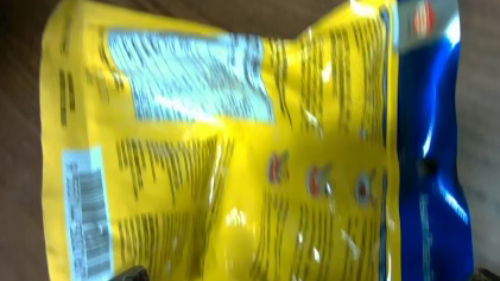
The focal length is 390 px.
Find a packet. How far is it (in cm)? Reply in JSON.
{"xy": [251, 173], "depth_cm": 14.7}
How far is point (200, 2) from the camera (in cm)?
18.5
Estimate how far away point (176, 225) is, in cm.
13.6
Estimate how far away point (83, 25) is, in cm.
14.6
